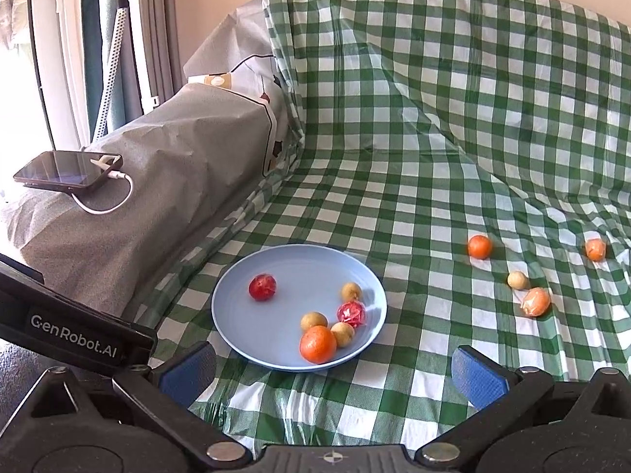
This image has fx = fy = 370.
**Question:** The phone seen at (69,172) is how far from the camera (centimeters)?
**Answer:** The phone seen at (69,172) sits about 33.6 centimeters away.

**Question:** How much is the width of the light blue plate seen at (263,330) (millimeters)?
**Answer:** That'd be about 194 millimeters.

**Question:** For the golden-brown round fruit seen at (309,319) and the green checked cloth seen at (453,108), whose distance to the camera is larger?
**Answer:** The green checked cloth sits farther back.

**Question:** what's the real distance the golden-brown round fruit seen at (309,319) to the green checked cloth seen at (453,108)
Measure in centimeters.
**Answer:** Straight line: 52.2 centimeters.

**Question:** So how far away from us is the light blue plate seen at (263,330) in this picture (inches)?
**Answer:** Roughly 15.3 inches from the viewpoint.

